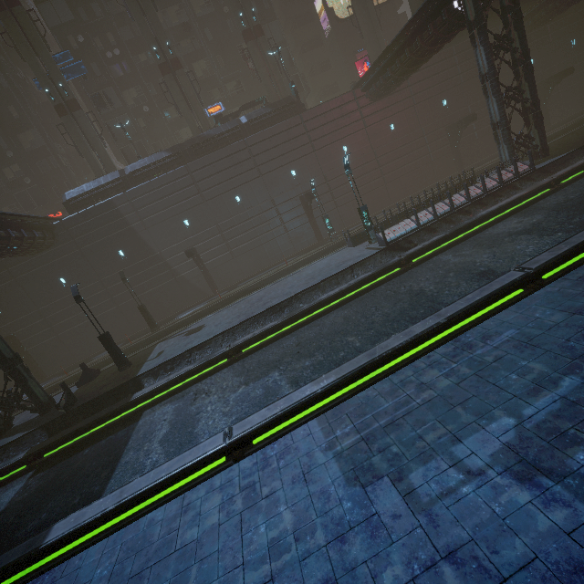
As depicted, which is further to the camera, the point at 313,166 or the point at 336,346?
the point at 313,166

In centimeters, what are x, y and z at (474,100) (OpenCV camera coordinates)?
(2009, -2099, 3206)

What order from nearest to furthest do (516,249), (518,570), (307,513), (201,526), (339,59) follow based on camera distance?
(518,570)
(307,513)
(201,526)
(516,249)
(339,59)

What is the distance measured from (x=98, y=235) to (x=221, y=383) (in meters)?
22.2

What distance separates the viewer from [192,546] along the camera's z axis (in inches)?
194

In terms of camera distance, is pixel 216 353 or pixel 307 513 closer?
pixel 307 513

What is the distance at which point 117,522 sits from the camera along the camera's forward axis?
7492 mm

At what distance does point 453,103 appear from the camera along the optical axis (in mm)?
31609

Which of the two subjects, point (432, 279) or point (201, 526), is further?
point (432, 279)

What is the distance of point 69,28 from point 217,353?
4081 cm

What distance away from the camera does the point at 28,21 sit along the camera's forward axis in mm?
26328

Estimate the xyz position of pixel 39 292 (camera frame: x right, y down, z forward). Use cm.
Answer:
(-2302, 4, 2664)

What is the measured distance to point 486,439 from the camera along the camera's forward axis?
4406 mm

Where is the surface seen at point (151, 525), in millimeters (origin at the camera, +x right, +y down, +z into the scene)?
(-2747, 4572, 5727)

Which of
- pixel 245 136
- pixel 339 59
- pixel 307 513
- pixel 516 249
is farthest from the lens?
pixel 339 59

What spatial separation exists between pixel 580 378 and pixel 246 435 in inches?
274

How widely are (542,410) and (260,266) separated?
89.5ft

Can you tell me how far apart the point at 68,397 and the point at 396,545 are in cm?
1772

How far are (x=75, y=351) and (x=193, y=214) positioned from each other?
17.5 meters

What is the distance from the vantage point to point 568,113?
114 ft

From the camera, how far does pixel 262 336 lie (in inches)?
571

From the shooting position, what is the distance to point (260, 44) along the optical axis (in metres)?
30.5

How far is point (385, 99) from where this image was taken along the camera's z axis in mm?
29828
